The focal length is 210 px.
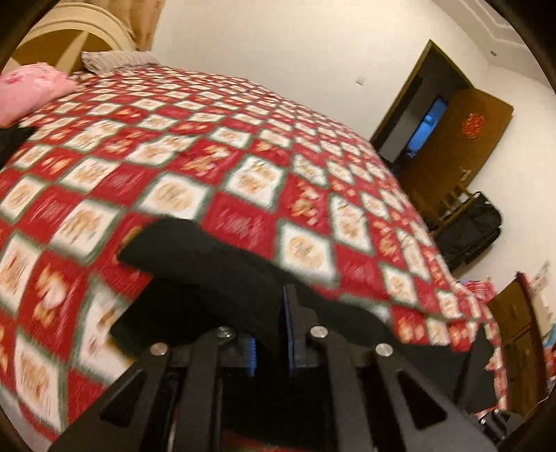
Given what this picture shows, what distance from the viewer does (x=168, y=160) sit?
1.030 ft

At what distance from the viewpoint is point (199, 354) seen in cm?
6.2

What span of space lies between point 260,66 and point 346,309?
7.337 ft

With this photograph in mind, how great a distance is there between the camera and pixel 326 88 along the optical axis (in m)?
1.745

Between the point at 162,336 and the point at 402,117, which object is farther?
the point at 402,117

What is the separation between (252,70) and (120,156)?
2.014m

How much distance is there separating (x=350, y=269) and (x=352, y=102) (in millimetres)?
2253

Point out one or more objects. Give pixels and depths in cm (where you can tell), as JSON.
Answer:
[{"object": "brown door", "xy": [458, 138]}, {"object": "bed", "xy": [243, 146], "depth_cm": 42.3}, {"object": "pink pillow", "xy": [31, 90]}]

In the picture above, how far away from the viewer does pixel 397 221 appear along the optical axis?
1.622 feet

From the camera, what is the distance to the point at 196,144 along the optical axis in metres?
0.372

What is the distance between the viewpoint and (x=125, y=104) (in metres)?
0.409

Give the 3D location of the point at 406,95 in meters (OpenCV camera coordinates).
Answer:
(2.529, -2.655, 2.738)

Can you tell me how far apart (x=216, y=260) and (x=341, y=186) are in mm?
406

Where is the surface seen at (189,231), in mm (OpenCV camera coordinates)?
(-76, -5, 185)

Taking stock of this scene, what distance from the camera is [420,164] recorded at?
7.054ft

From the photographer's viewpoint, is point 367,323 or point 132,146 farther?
point 132,146

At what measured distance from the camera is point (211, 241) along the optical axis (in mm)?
187

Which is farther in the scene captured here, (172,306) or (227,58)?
(227,58)
